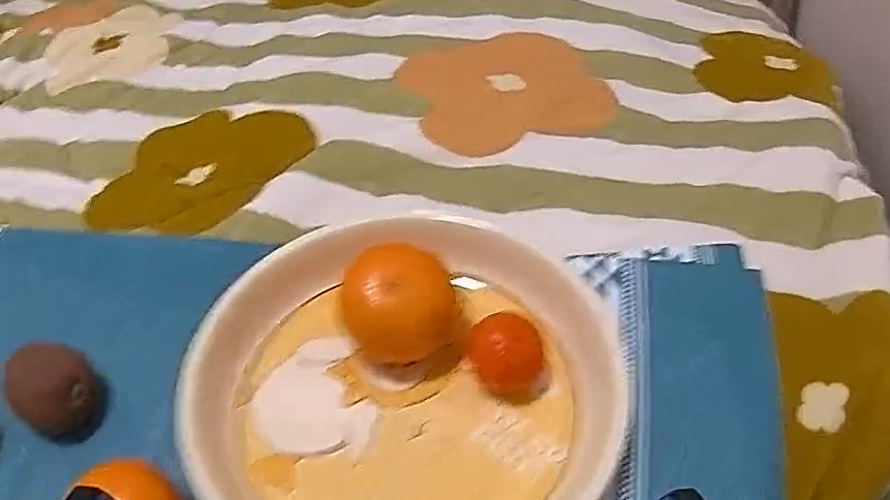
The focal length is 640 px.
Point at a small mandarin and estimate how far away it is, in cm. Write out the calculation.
Pixel: (507, 352)
Opposite edges: (475, 371), (546, 343)
Size in the image = sqrt((546 - 475)^2 + (371 - 343)^2) = 76 px
Real size ≈ 3.5 cm
Distance from the camera = focal length * real size / size in the image = 640 * 3.5 / 76 = 29.5 cm
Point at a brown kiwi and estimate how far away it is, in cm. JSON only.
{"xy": [52, 388], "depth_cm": 29.5}
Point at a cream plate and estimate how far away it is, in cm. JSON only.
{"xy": [597, 440], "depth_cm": 25.3}
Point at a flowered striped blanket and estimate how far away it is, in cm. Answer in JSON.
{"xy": [380, 110], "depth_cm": 76.4}
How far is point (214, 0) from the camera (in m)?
1.058
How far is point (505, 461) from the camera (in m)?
0.274
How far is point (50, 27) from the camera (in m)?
1.052
